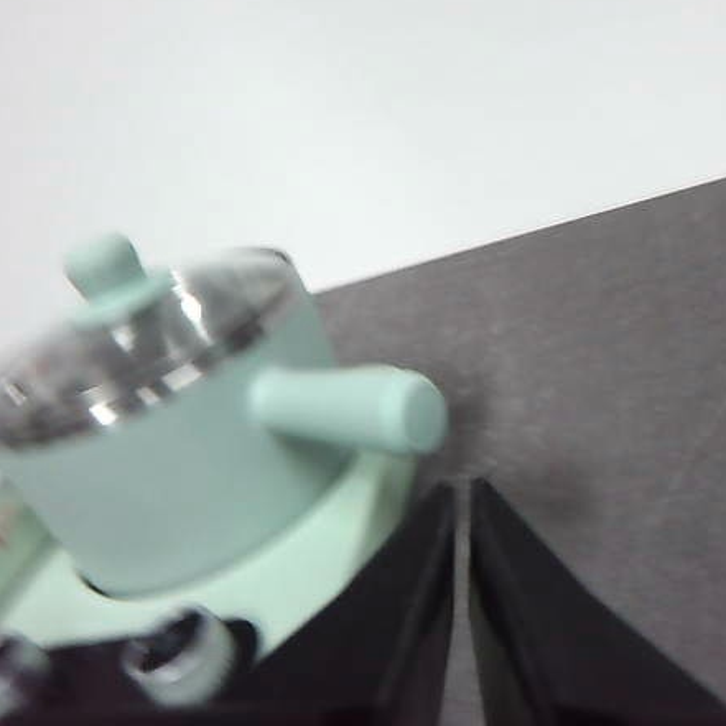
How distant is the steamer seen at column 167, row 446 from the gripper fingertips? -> About 21.1cm
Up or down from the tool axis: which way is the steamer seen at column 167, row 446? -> Down
